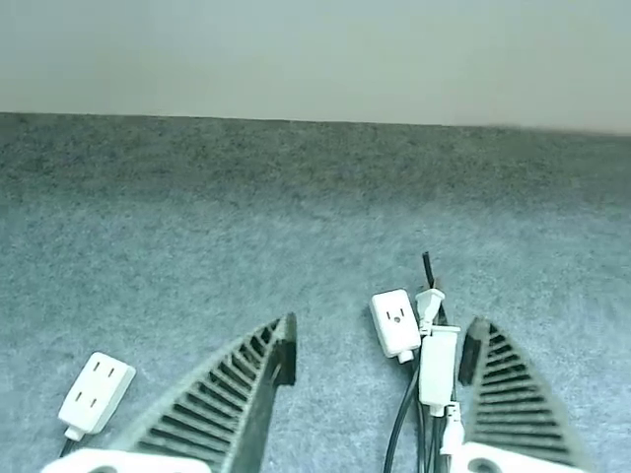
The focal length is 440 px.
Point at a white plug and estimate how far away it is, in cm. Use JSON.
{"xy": [91, 403], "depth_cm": 30.6}
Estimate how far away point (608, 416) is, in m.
0.35
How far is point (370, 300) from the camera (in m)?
0.38
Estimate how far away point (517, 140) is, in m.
0.48
